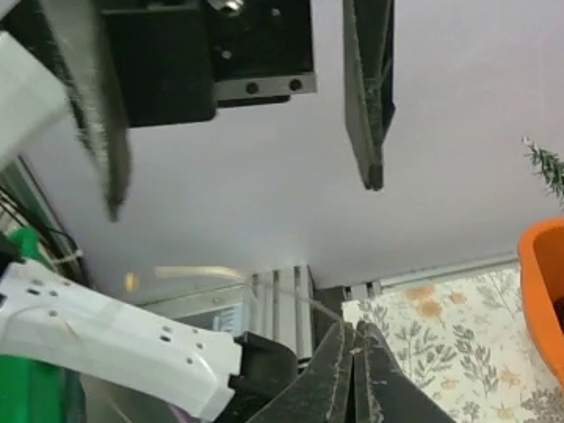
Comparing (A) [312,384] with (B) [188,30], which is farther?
(B) [188,30]

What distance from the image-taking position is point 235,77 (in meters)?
0.288

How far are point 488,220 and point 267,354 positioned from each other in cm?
41.7

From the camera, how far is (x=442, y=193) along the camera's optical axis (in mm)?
794

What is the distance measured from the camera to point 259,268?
86.8cm

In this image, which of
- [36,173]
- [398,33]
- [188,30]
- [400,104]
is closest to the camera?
[188,30]

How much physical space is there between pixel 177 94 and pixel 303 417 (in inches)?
8.44

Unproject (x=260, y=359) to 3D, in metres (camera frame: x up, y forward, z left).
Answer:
(-0.129, 0.535, 0.018)

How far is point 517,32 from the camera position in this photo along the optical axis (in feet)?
2.216

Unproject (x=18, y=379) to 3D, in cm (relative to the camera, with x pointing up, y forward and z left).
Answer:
(-15.4, 57.7, 23.8)

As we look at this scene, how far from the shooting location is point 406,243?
0.839 metres

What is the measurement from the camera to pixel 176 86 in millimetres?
277

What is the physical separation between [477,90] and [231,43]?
50.6 centimetres

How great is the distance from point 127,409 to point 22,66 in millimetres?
482

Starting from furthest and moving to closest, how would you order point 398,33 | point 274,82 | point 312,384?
point 398,33 > point 274,82 > point 312,384

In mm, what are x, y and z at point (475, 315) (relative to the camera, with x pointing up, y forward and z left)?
(-123, 699, -228)

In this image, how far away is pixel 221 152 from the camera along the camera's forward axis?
0.769 meters

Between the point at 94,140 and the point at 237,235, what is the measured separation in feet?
2.037

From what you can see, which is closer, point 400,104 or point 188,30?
point 188,30

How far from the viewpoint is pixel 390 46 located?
0.250 m

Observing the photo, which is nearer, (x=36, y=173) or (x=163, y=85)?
(x=163, y=85)

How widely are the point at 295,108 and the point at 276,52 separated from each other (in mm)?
452

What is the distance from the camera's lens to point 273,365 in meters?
0.536
